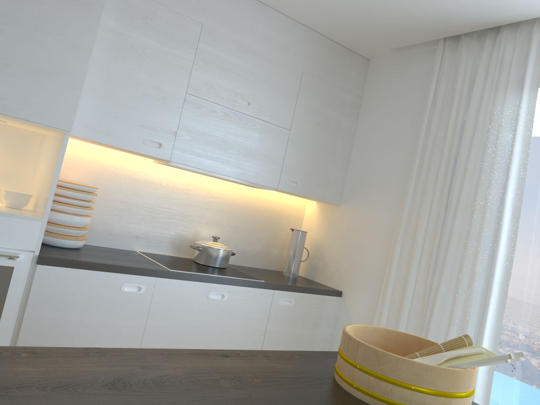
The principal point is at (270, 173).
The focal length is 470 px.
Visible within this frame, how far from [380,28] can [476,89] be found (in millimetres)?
736

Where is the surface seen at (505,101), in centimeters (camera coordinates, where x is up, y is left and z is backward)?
(39, -129, -256)

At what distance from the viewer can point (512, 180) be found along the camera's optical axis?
245cm

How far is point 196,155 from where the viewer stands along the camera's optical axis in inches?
111

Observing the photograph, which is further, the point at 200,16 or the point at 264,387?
the point at 200,16

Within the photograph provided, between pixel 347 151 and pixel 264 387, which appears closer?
pixel 264 387

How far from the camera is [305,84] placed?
3275 mm

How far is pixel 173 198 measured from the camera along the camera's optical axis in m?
3.17

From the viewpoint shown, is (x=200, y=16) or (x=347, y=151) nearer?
(x=200, y=16)

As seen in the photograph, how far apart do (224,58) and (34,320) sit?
1778mm

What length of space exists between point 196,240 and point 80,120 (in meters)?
1.23

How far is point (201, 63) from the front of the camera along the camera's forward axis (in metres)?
2.82

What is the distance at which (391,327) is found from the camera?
9.24 ft

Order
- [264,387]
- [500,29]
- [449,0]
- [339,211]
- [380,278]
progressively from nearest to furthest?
[264,387] < [449,0] < [500,29] < [380,278] < [339,211]

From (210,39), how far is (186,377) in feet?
7.15

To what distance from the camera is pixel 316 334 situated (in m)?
3.18

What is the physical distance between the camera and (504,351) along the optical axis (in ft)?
7.98

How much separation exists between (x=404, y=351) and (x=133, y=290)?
4.90 ft

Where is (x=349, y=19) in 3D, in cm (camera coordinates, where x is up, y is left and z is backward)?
(99, -51, -301)

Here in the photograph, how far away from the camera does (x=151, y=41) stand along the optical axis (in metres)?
2.63

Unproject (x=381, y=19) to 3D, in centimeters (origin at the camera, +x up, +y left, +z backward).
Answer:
(96, -69, -291)

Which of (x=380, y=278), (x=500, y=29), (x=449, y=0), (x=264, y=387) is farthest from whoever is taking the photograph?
(x=380, y=278)

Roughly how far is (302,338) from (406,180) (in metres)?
1.26
